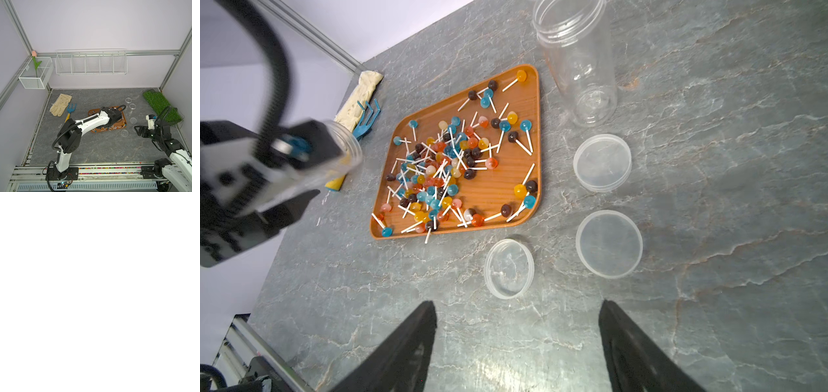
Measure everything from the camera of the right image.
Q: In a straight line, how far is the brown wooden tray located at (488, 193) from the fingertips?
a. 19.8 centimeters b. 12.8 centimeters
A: a.
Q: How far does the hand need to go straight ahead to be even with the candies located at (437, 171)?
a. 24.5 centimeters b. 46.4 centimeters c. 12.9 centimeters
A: a.
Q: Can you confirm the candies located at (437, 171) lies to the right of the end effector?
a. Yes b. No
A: b.
